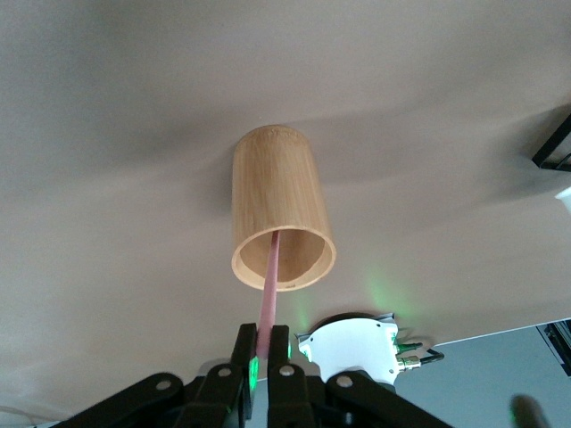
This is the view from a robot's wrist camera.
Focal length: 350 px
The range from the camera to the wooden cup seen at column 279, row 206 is 24.6 cm.
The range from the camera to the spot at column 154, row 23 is 24.9 cm.
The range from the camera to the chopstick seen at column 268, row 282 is 20.0 cm.
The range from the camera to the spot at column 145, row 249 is 42.9 cm.
